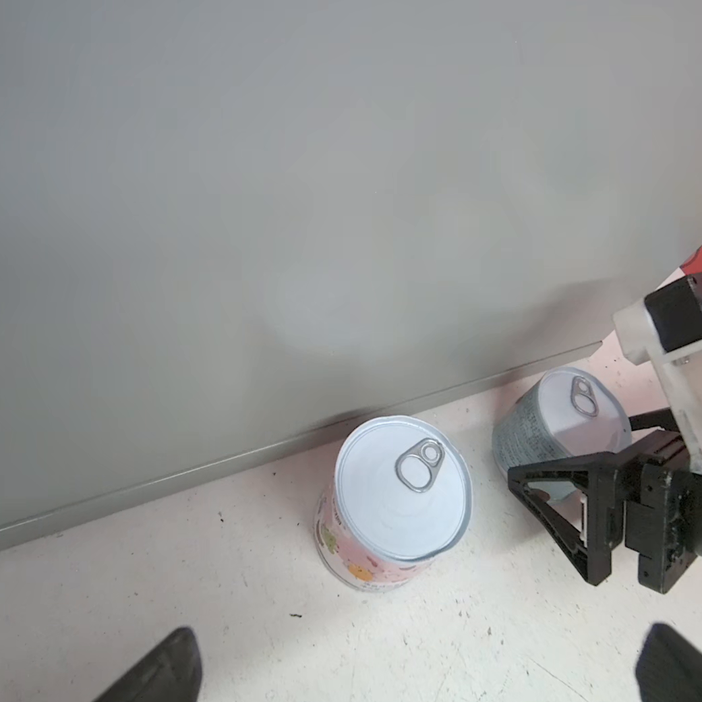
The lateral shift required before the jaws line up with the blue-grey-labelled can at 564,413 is 10 cm to the right.
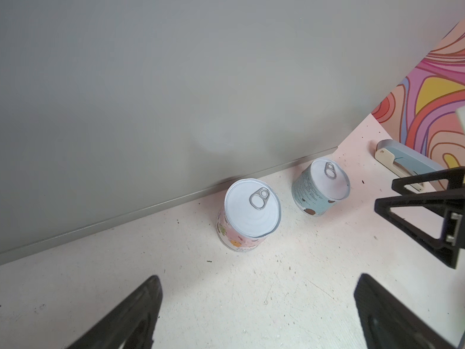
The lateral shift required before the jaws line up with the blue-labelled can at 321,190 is 10 cm to the right.
